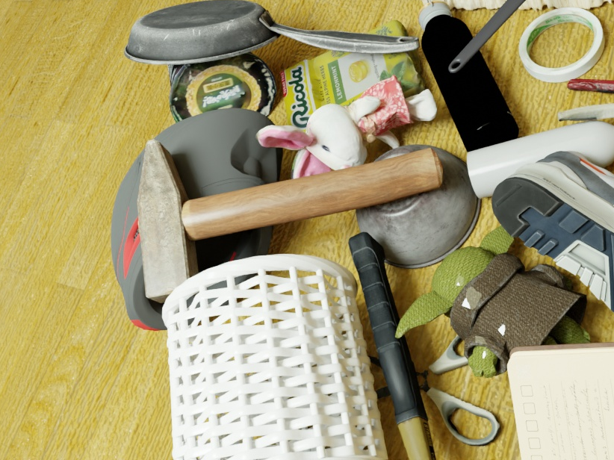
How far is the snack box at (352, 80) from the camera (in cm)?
86.3
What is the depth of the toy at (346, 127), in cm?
77.4
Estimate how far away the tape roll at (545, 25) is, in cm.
78.0
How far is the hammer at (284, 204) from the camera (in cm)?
68.0
